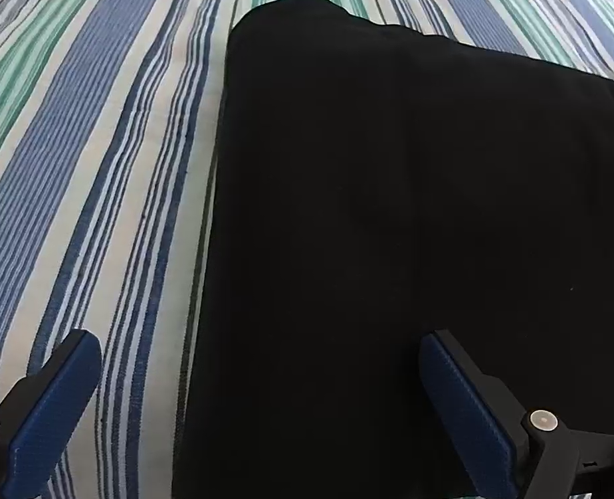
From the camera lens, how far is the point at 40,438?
7.4 cm

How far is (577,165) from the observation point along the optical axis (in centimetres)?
15.0

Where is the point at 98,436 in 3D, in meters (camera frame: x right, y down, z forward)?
(-0.075, 0.071, 0.126)

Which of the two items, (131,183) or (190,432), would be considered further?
(131,183)

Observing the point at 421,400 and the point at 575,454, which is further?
the point at 421,400

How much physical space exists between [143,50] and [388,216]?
220 millimetres

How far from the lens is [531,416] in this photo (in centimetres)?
7.4

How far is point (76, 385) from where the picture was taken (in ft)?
0.321

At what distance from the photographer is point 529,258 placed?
5.25 inches

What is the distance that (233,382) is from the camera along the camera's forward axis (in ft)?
0.365

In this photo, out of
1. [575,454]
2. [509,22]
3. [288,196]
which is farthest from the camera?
[509,22]

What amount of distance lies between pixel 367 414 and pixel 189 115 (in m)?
0.181

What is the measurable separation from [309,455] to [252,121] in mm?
120

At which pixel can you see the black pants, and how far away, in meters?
(429, 206), 0.138 meters

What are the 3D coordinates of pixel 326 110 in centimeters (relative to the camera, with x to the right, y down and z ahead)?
(0.8, -5.4, 15.4)

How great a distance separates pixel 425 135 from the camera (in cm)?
15.1

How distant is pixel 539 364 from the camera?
4.68 inches

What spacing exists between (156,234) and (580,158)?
19.4 cm
